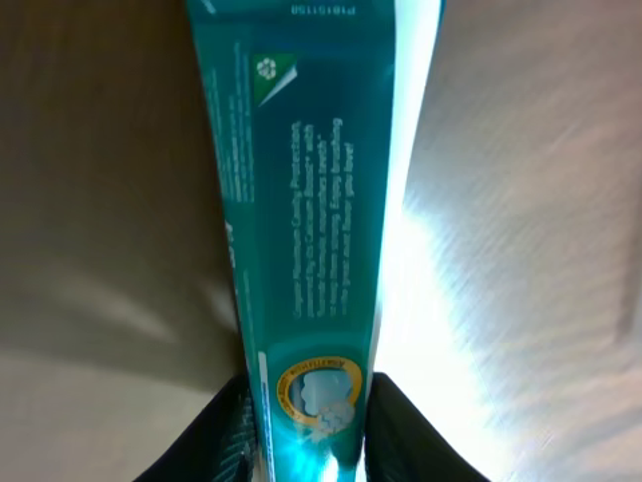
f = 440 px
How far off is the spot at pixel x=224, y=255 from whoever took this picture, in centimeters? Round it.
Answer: Approximately 8cm.
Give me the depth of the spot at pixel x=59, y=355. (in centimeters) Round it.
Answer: Its depth is about 8cm.
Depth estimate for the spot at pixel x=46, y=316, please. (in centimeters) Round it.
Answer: 8cm, roughly.
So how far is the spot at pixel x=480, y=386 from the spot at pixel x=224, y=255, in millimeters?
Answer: Roughly 78mm.
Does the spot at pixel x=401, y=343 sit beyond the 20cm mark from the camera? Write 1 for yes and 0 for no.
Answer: 0
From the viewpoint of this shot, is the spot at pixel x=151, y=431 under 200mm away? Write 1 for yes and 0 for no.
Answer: 1
